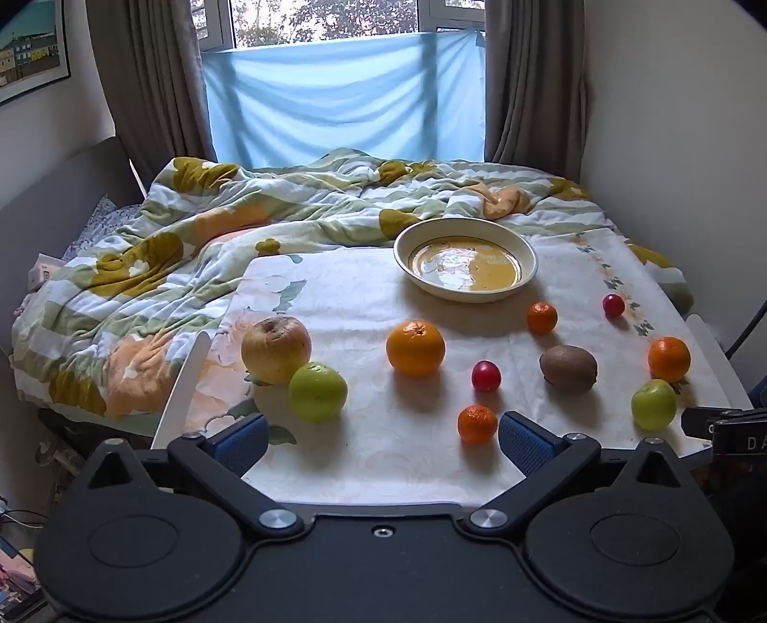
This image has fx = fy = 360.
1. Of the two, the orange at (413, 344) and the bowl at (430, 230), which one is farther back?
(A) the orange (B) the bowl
(B) the bowl
